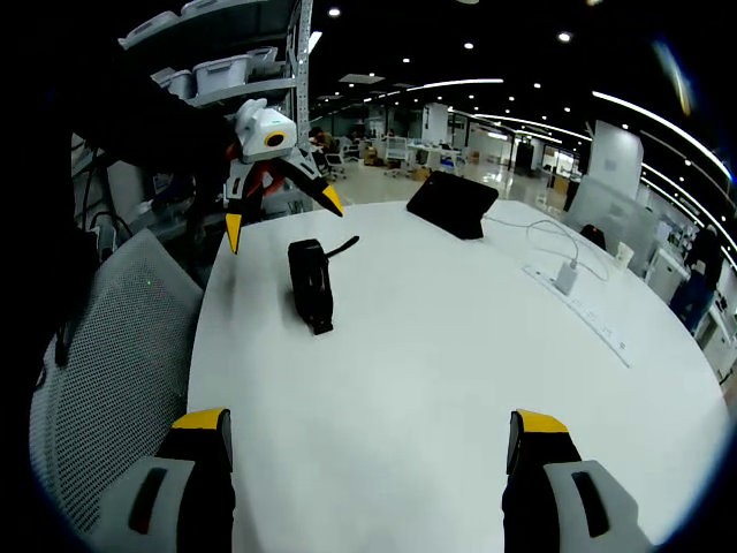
### Tell me how far into the scene point column 399, row 105 sits, measured from the camera. (in centimetres)
465 centimetres, roughly.

### Let me know the depth of point column 169, row 346. (in centimetres)
About 24 centimetres from the camera.

### From the viewpoint of this shot, is point column 394, row 176 under 200 centimetres away?
no

